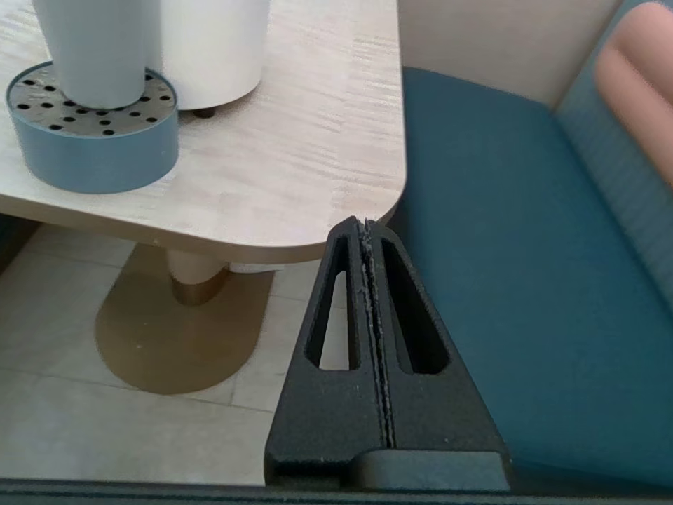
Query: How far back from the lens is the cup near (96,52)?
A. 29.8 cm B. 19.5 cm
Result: A.
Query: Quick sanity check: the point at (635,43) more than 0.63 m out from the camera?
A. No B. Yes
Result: B.
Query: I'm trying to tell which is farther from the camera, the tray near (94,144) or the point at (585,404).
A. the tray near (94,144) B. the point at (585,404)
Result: B.
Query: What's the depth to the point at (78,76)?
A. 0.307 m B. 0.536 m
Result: A.
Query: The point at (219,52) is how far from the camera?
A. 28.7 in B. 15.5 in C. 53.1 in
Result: B.
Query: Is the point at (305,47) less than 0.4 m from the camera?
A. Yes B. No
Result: B.
